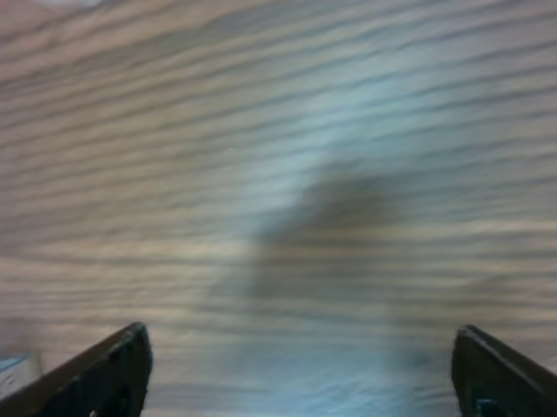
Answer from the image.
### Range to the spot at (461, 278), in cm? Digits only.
15.9

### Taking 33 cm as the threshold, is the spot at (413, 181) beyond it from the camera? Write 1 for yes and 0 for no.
0

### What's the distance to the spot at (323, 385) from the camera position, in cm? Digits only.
17.3

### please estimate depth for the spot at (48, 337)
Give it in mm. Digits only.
198

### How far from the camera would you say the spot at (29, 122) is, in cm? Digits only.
19.3

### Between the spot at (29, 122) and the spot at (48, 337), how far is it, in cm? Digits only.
11.0

